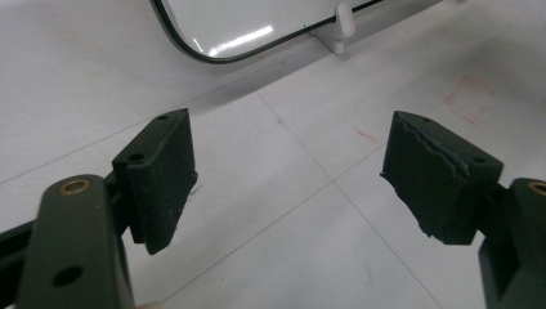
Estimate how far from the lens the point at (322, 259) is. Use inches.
5.4 in.
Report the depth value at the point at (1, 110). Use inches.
6.2 in.
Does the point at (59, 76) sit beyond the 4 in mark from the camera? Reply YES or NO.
YES.
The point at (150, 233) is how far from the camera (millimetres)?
80 mm.
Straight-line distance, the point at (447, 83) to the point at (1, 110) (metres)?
0.295 m.
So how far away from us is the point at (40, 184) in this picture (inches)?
5.5 in.
